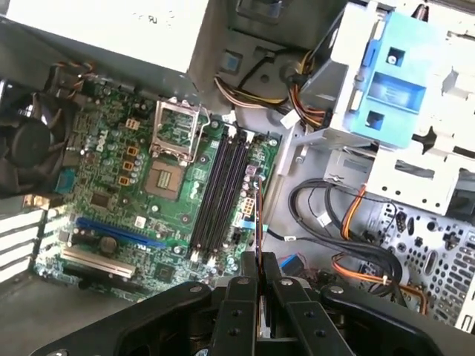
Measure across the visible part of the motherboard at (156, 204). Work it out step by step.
Actual size ≈ 24.6 cm
Opposite edges: (133, 300), (181, 102)
Apparent size = √((181 − 133)² + (300 − 102)²) = 204 px
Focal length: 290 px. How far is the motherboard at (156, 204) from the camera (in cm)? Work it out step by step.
Distance from the camera = focal length × actual size ÷ apparent size = 290 × 24.6 ÷ 204 = 35.0 cm
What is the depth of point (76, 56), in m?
0.257
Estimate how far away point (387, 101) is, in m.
0.197
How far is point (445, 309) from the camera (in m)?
0.231
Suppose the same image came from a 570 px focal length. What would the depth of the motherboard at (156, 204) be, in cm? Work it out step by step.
Distance from the camera = focal length × actual size ÷ apparent size = 570 × 24.6 ÷ 204 = 68.7 cm
